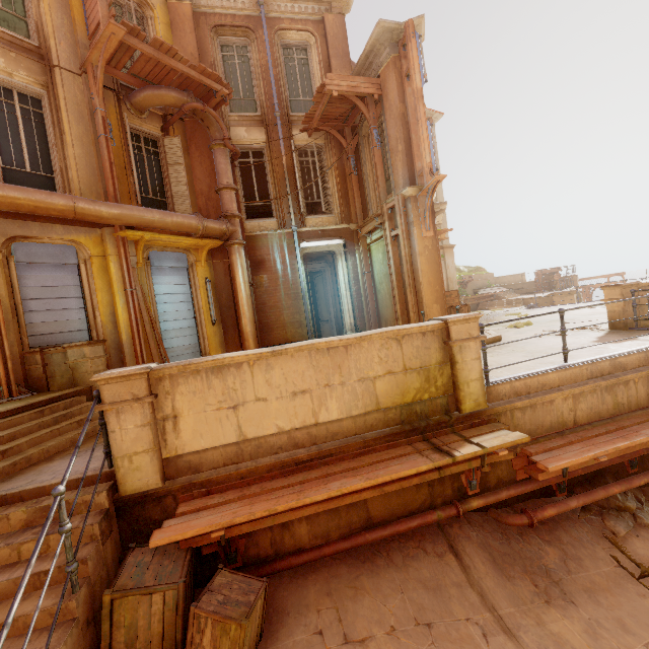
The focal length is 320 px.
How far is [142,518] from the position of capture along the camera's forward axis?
3.96 metres

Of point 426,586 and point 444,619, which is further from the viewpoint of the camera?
point 426,586

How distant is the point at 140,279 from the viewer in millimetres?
9195

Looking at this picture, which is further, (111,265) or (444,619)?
(111,265)

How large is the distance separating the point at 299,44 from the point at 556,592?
54.8 ft

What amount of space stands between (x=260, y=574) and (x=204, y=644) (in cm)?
113

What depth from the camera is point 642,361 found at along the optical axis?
19.6 ft

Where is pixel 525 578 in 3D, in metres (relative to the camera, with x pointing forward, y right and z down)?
(4.23, 2.62, 3.31)

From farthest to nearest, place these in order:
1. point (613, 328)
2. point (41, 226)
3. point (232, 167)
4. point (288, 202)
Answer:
1. point (288, 202)
2. point (232, 167)
3. point (613, 328)
4. point (41, 226)

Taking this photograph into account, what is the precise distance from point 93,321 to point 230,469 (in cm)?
654

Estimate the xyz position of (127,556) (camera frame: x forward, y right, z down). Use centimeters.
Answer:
(356, -217, 255)

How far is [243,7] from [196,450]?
48.4ft

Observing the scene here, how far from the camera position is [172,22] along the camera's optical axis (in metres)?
10.8

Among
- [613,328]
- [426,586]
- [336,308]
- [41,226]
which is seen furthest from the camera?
[336,308]

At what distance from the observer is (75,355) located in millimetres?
7082

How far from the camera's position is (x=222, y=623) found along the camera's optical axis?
3.01 metres

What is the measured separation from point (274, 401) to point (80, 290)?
697cm

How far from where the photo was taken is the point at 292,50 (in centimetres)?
1237

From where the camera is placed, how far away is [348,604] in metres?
3.76

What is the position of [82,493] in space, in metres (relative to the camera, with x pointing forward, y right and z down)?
(3.75, -2.79, 1.95)

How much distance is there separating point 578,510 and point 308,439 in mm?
4549

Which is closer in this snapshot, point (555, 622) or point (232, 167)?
point (555, 622)

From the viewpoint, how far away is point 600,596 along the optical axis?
4086mm
